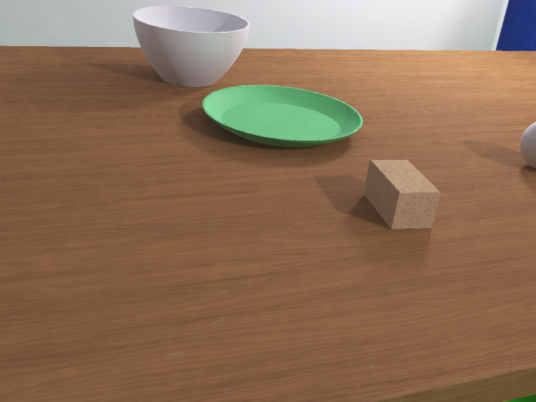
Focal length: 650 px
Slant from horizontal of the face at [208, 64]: 62°
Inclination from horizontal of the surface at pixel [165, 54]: 67°
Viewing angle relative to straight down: 63°
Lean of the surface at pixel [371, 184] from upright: 0°
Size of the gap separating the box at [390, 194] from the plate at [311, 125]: 9.0 cm
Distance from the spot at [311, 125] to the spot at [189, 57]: 18.1 cm
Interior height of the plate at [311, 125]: 1.6 cm
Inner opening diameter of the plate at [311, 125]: 18.3 cm
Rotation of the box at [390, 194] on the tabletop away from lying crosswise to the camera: 76°
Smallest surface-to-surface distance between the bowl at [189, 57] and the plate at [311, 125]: 4.2 cm
